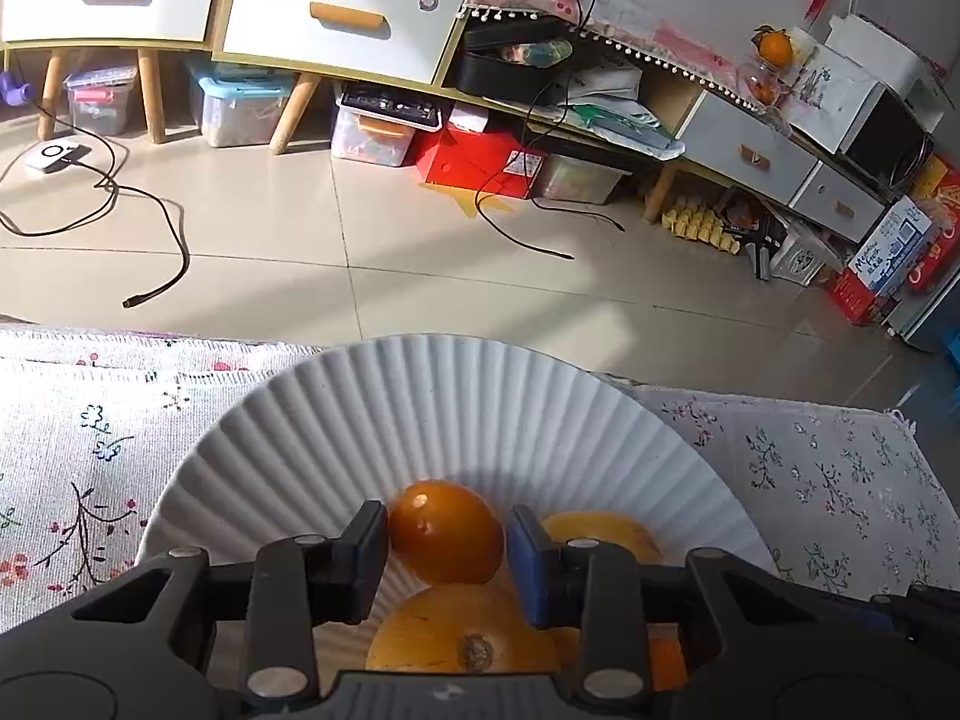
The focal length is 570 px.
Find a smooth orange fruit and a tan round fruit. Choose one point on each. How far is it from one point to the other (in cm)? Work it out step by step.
Smooth orange fruit: pixel (445, 533), depth ≈ 13.6 cm
Tan round fruit: pixel (610, 526), depth ≈ 16.0 cm
Offset in the image plane ≈ 4.9 cm
Depth offset = 16.0 - 13.6 = 2.4 cm
Distance = sqrt(offset in the image plane^2 + depth offset^2) = sqrt(4.9^2 + 2.4^2) = 5.5 cm
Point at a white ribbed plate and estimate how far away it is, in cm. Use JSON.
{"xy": [364, 419], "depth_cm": 16.9}
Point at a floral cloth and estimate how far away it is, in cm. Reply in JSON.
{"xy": [15, 457], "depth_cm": 14.1}
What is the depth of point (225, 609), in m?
0.089
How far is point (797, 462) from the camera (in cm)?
29.5
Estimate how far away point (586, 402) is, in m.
0.203
